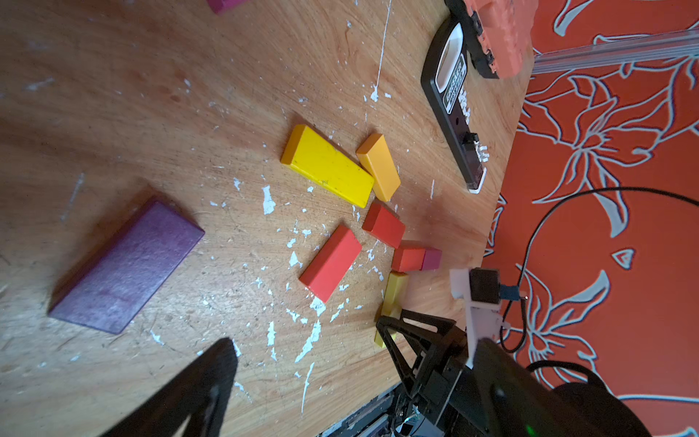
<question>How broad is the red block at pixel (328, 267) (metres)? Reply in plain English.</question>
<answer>The red block at pixel (328, 267) has a width of 0.032m.</answer>
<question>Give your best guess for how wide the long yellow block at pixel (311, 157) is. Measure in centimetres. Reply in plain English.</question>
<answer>The real width of the long yellow block at pixel (311, 157) is roughly 3.0cm.</answer>
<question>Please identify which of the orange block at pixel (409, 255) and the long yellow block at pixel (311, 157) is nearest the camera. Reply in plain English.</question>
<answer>Checking the orange block at pixel (409, 255) against the long yellow block at pixel (311, 157), the one with less depth is the long yellow block.</answer>
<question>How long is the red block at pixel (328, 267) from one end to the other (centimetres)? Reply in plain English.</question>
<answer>From one end to the other, the red block at pixel (328, 267) is roughly 6.0cm.</answer>
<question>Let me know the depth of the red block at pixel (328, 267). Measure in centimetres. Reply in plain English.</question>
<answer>Relative to the camera, the red block at pixel (328, 267) sits at a depth of 21.5cm.</answer>
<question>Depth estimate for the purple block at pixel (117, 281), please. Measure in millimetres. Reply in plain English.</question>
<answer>The purple block at pixel (117, 281) sits 115mm from the camera.</answer>
